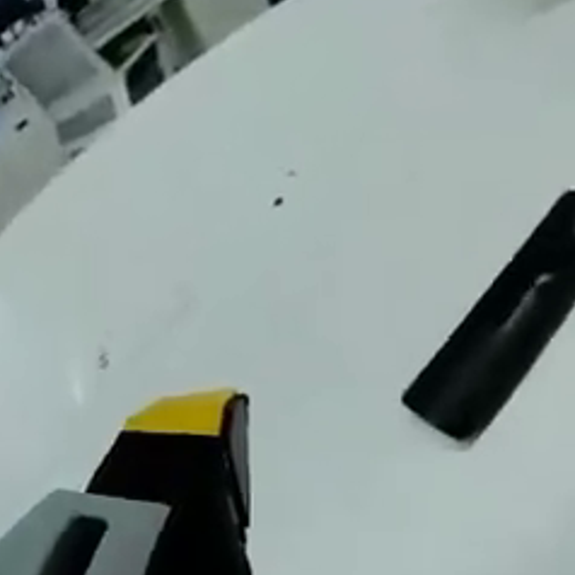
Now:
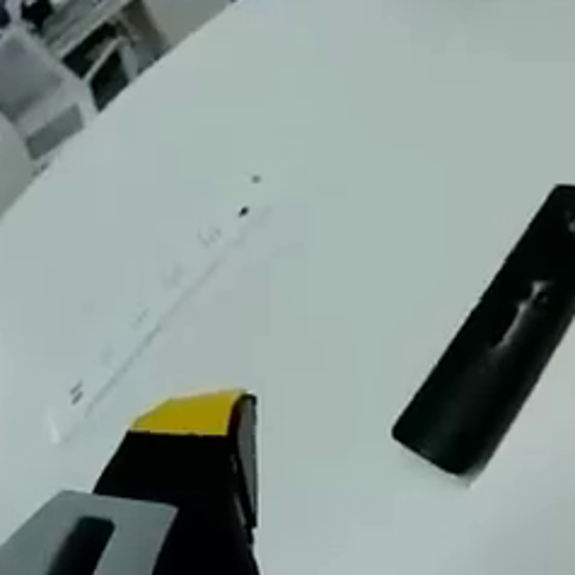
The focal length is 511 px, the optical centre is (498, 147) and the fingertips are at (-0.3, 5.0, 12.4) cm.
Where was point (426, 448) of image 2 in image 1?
[432, 413]
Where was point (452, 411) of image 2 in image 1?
[459, 383]
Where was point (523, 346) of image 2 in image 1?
[526, 328]
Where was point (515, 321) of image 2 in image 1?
[519, 307]
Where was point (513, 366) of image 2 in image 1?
[516, 345]
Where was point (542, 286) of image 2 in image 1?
[546, 278]
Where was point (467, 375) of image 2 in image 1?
[473, 352]
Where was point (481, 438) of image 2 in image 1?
[484, 406]
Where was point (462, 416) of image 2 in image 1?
[467, 387]
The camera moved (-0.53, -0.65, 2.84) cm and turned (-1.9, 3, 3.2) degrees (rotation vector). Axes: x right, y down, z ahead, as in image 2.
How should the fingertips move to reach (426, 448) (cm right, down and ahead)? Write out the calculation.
In image 1: (432, 413)
Lens distortion: too large to triangulate
Estimated depth ≈ 18.1 cm
Right of the camera ≈ -3.0 cm
Down from the camera ≈ 12.2 cm
Offset = (right, down, depth) - fingertips = (-3.0, 12.2, 18.1) - (-0.3, 5.0, 12.4) = (-2.7, 7.2, 5.7) cm
Is that point where the fingertips would close? no
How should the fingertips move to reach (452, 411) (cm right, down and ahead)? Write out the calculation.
In image 1: (459, 383)
Lens distortion: too large to triangulate
Estimated depth ≈ 19.1 cm
Right of the camera ≈ -1.9 cm
Down from the camera ≈ 10.9 cm
Offset = (right, down, depth) - fingertips = (-1.9, 10.9, 19.1) - (-0.3, 5.0, 12.4) = (-1.6, 5.9, 6.7) cm
Is that point where the fingertips would close? no
